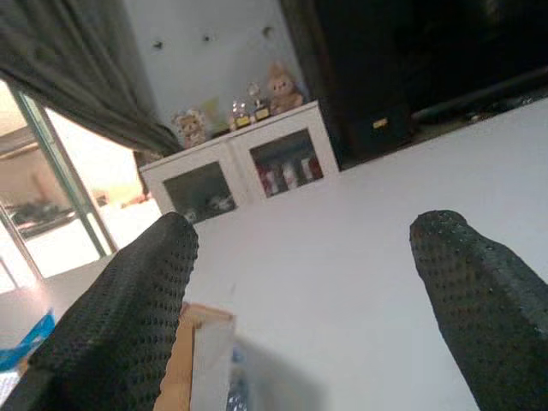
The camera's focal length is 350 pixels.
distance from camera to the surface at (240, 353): 31 centimetres
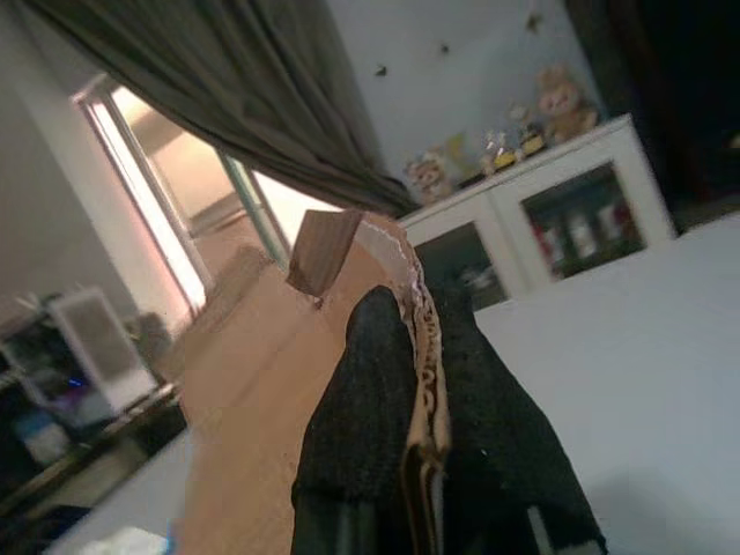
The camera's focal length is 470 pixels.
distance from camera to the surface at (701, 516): 27 centimetres
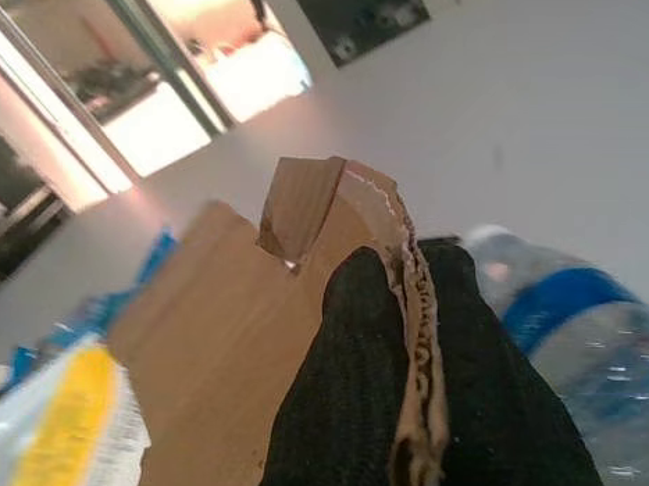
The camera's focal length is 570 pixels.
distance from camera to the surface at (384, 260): 8 centimetres
